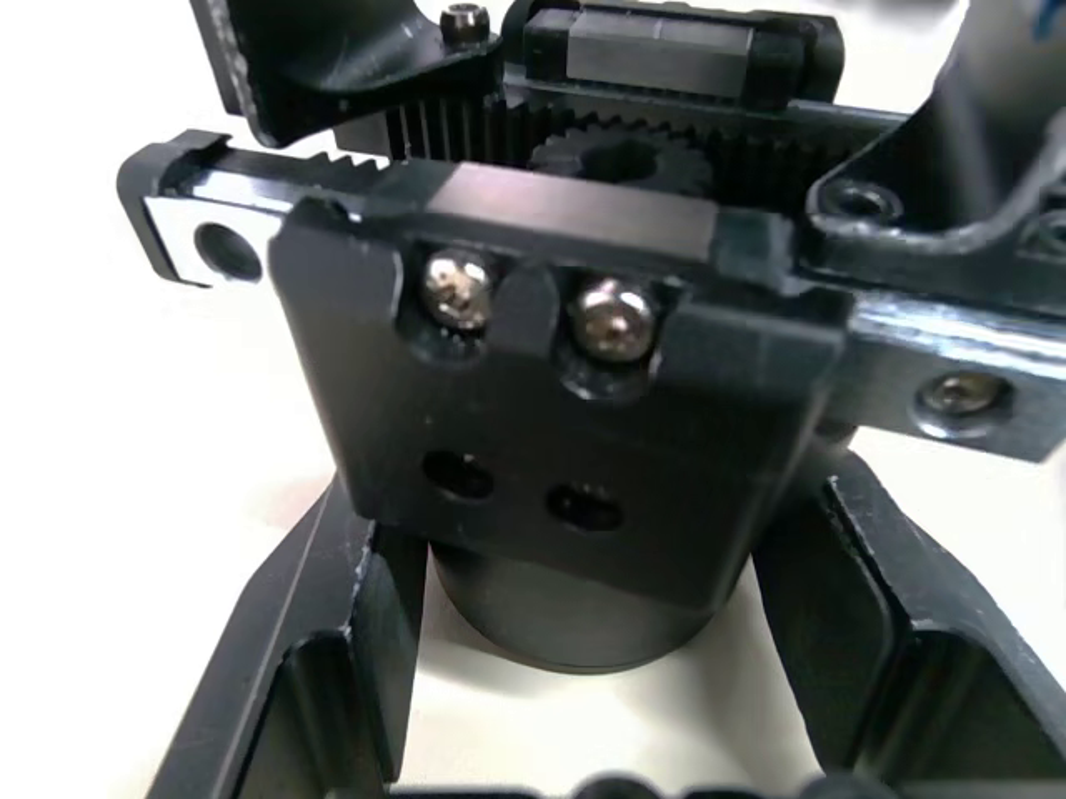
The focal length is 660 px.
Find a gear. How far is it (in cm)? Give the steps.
Location: (623, 157)
Edges: (544, 143), (712, 169)
Apparent size = √((712 − 544)² + (169 − 143)²) = 170 px
Physical size ≈ 1.5 cm
Distance = focal length × physical size / apparent size = 660 × 1.5 / 170 = 5.8 cm
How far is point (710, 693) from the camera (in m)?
0.084
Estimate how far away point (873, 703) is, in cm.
6.1
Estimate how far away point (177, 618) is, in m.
0.088
